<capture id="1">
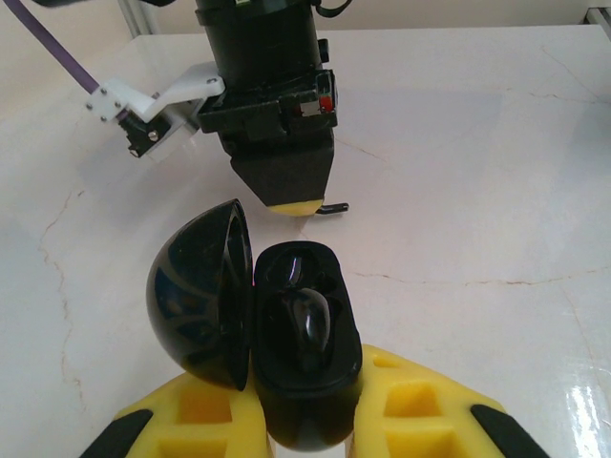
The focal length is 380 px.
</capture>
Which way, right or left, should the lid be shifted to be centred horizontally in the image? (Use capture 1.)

Right

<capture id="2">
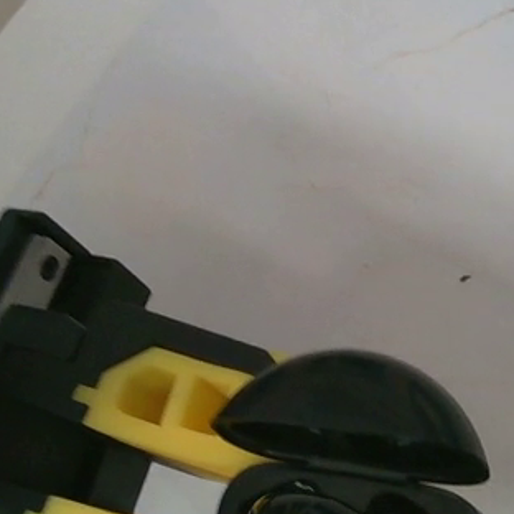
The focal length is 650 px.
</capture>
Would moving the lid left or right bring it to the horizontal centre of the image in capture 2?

Left

